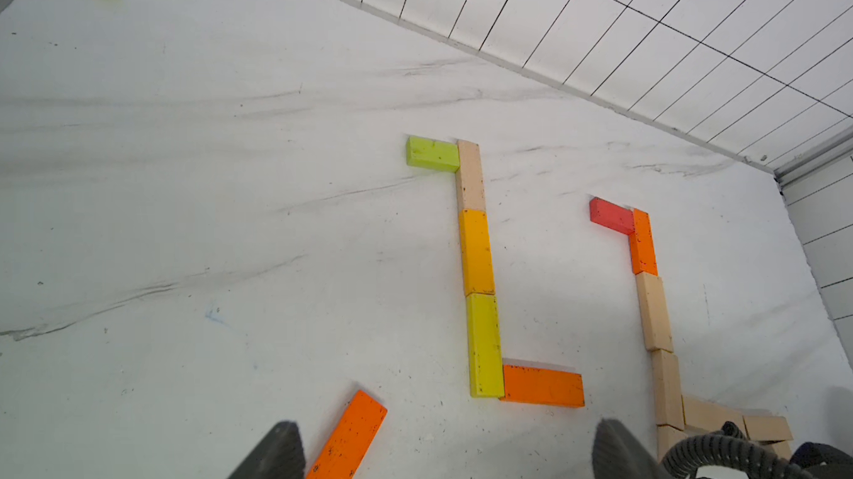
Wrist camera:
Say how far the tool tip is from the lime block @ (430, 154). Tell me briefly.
The Euclidean distance from the gripper fingertips to the lime block @ (430, 154) is 15.5 inches.

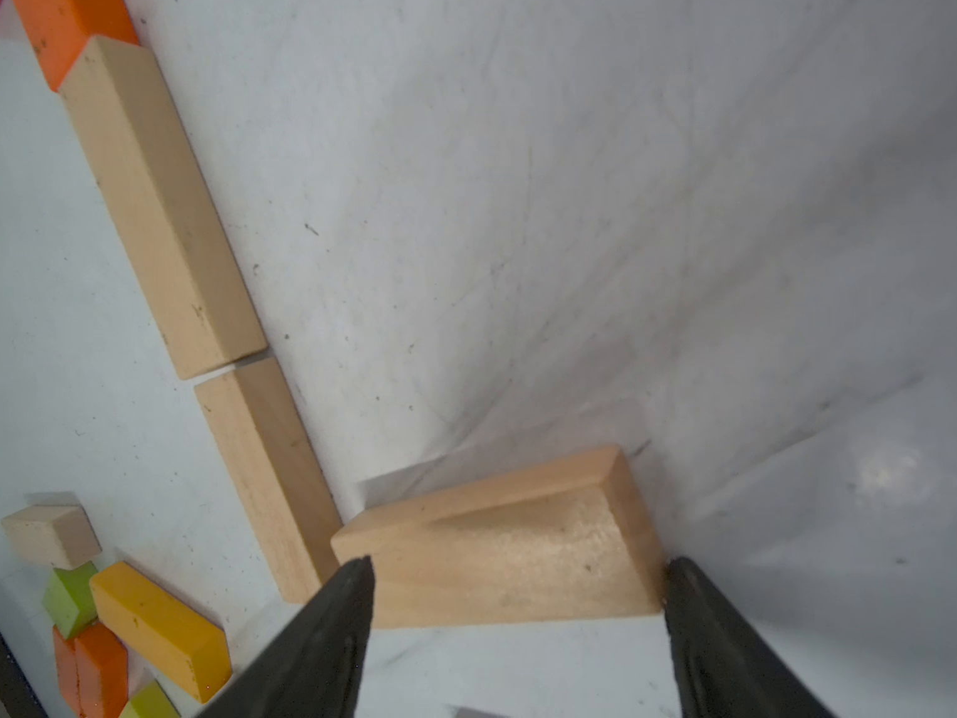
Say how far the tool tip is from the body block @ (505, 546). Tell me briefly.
The Euclidean distance from the gripper fingertips to the body block @ (505, 546) is 0.3 inches.

